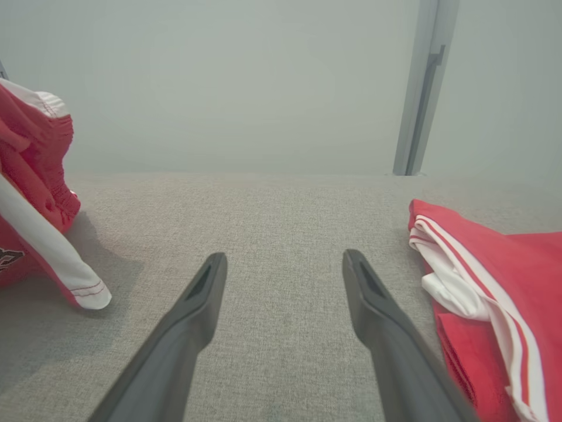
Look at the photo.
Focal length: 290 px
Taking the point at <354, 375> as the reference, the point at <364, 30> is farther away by 392 mm.
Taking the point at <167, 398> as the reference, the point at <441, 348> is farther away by 118 mm.
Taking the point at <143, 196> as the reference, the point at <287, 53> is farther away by 232 mm.
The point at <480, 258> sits 199 mm from the camera.
